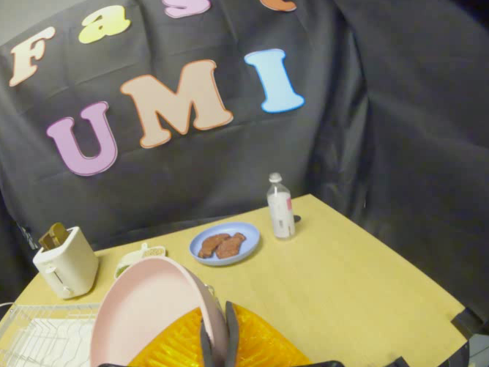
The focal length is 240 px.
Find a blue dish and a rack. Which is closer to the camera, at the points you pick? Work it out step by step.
Blue dish: at (236, 227), depth ≈ 70.8 cm
Rack: at (41, 340), depth ≈ 38.0 cm
Compare the depths: 38.0 < 70.8
Closer: rack
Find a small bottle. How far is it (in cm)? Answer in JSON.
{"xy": [278, 194], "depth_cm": 57.1}
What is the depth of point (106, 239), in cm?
98.2
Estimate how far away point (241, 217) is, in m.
0.80
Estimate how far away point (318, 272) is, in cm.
47.6
